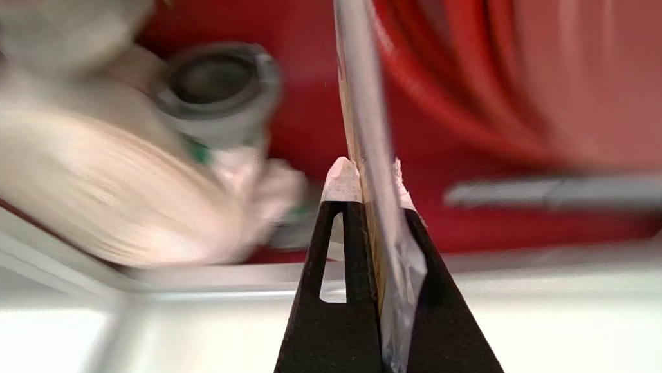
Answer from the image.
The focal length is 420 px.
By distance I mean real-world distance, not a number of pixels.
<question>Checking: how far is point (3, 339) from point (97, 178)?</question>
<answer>42 centimetres</answer>
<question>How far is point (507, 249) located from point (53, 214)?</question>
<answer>48 centimetres</answer>
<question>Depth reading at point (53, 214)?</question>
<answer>38 centimetres</answer>
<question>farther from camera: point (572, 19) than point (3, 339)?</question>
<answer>no</answer>
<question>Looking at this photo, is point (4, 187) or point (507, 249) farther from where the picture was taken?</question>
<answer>point (507, 249)</answer>
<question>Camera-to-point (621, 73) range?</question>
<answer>20 centimetres</answer>
